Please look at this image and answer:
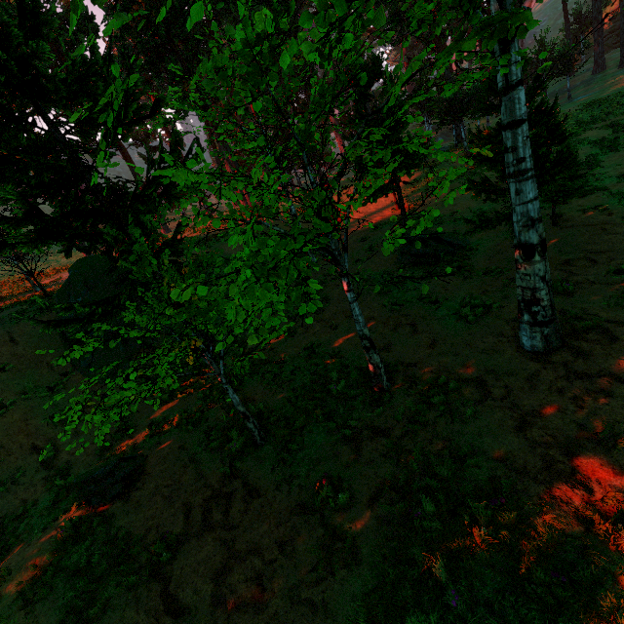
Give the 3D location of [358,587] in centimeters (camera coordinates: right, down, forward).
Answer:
(68, 406, 460)

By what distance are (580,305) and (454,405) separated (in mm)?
4637

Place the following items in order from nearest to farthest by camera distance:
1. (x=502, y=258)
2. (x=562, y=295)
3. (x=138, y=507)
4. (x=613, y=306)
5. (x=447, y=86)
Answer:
(x=447, y=86) < (x=138, y=507) < (x=613, y=306) < (x=562, y=295) < (x=502, y=258)

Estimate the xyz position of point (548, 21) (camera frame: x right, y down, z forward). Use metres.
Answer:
(52.62, -64.56, 69.44)

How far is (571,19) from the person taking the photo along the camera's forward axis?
64.4 metres

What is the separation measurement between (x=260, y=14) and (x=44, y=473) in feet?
45.6

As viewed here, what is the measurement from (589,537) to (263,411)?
6610 millimetres

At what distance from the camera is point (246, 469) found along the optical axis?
7.24 m

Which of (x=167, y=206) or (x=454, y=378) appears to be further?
(x=454, y=378)

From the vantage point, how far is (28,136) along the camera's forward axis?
30.3 feet

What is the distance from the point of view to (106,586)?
18.6 feet

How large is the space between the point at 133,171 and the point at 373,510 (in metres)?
39.7

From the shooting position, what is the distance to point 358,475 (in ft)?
20.1

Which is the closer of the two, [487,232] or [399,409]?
[399,409]

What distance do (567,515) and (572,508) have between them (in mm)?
135

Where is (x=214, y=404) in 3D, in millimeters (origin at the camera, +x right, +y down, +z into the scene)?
(-3082, 2898, 9812)

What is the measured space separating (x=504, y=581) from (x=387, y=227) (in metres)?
18.6

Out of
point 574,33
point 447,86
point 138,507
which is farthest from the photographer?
point 574,33

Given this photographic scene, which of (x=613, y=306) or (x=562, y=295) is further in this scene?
(x=562, y=295)

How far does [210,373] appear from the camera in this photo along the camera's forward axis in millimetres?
6598

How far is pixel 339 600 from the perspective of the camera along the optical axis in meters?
4.55

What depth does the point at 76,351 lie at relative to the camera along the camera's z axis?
5.30m

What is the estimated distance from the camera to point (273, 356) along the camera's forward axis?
11180mm
